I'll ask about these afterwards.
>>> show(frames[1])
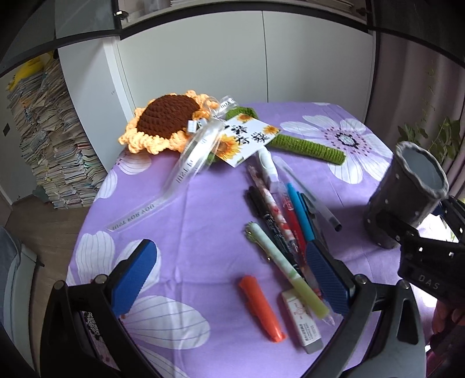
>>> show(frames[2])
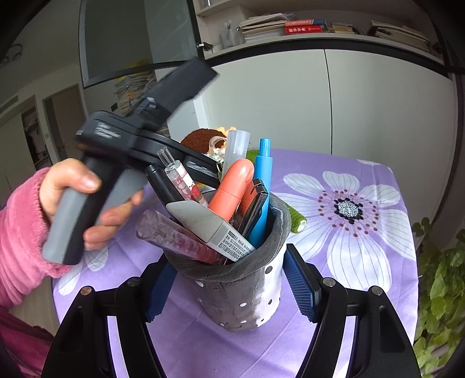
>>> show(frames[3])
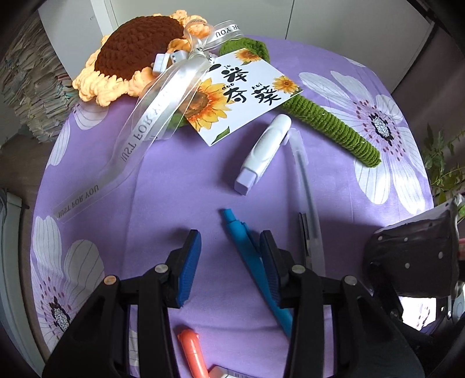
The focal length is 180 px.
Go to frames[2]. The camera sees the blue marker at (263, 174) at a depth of 91 mm.
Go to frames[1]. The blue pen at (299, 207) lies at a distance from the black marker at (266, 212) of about 38 mm.
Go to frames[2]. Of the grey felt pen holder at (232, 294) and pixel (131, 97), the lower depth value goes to the grey felt pen holder at (232, 294).
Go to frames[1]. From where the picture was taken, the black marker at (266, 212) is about 191 mm away.
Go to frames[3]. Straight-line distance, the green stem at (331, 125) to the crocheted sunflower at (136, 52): 222 mm.
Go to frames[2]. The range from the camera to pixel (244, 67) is 542 mm.
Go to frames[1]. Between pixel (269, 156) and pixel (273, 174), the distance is 36 mm.
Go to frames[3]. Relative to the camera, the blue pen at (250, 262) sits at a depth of 120 mm.
